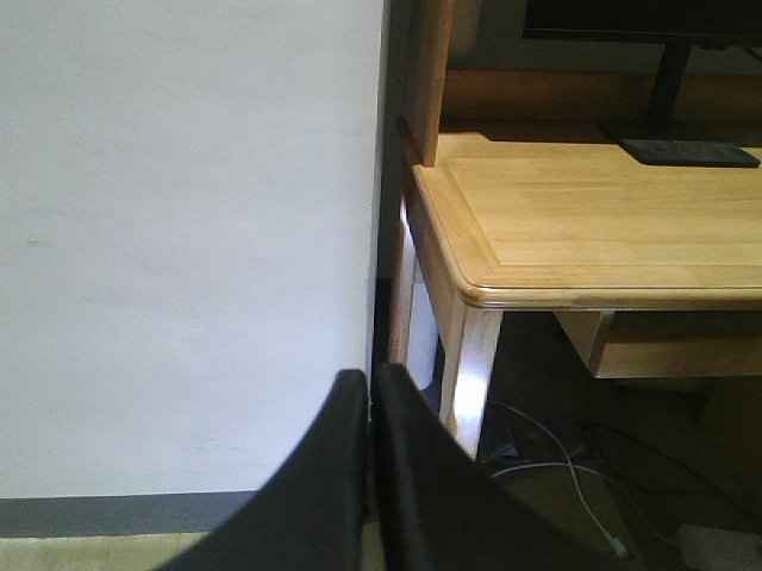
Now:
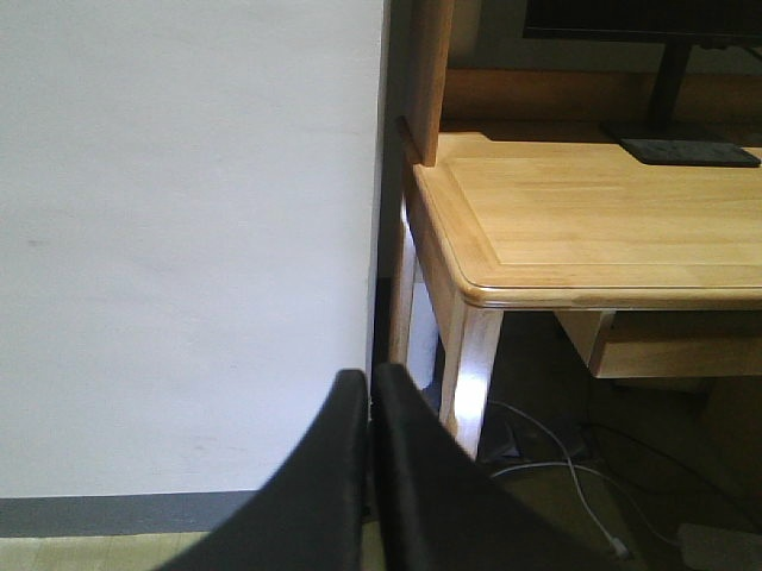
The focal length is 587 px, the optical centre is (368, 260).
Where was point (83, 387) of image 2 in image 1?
[84, 387]
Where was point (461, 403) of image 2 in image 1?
[460, 403]
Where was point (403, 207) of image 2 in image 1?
[402, 208]
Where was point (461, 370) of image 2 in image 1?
[461, 370]
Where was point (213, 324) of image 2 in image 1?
[213, 324]
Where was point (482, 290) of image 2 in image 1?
[482, 291]
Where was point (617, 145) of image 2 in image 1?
[616, 146]
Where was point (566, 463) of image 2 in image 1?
[565, 463]
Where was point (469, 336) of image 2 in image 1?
[469, 336]
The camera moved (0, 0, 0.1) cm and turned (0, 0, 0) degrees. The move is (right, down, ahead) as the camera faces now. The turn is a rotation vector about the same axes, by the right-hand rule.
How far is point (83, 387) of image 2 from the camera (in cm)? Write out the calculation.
Same point in image 1: (84, 387)
Lens distortion: small
With the camera's turn undone = (84, 387) rotated by (0, 0, 0) degrees = (84, 387)
Shift in x = 84 − 83 = 1 px, too small to triangulate
Depth ≈ 92.4 cm
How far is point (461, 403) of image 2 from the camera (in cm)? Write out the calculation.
Same point in image 1: (460, 403)
Lens distortion: small
With the camera's turn undone = (460, 403) rotated by (0, 0, 0) degrees = (460, 403)
Shift in x = 460 − 461 = -1 px, too small to triangulate
Depth ≈ 62.8 cm
